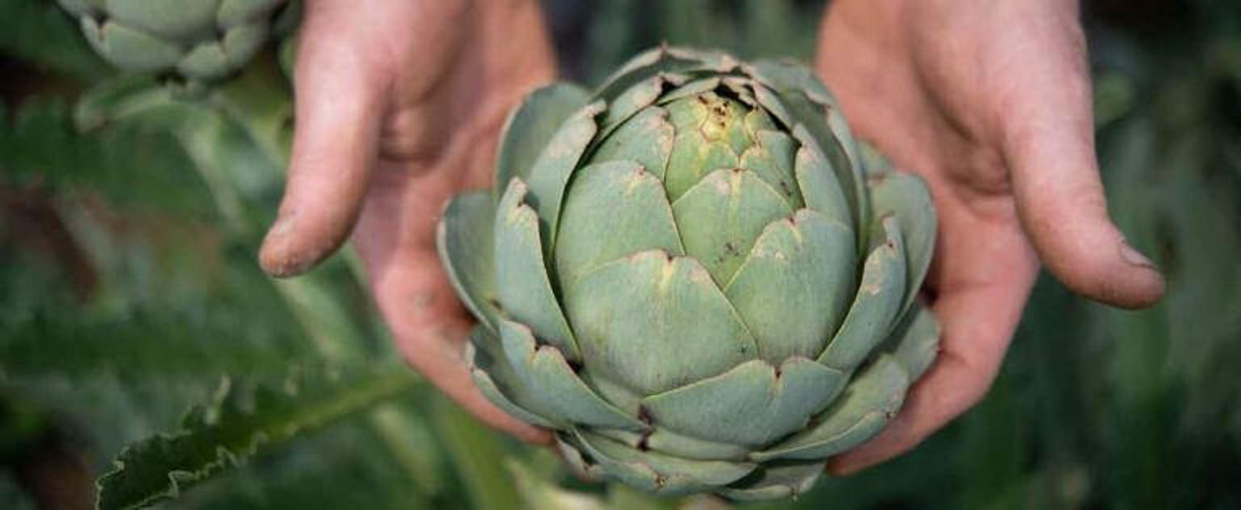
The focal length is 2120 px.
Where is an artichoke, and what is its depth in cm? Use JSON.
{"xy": [695, 275], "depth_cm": 46.7}
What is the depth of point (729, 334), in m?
0.47
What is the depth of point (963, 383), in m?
0.53
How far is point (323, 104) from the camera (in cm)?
51.3
